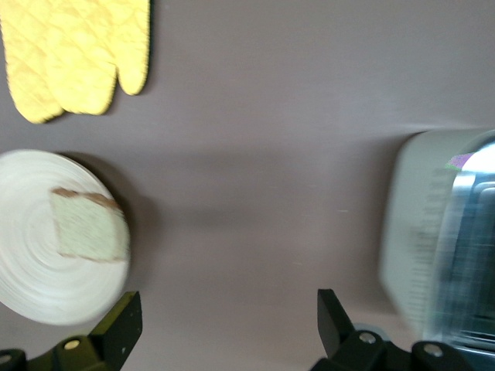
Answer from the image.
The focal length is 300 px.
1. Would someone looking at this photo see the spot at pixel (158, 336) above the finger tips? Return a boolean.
false
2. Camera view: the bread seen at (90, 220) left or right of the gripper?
left
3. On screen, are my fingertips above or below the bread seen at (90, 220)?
below
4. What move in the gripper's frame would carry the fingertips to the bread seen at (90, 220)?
0.238 m to the left, 0.029 m down and 0.307 m forward
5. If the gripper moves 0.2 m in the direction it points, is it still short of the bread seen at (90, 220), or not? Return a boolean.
true
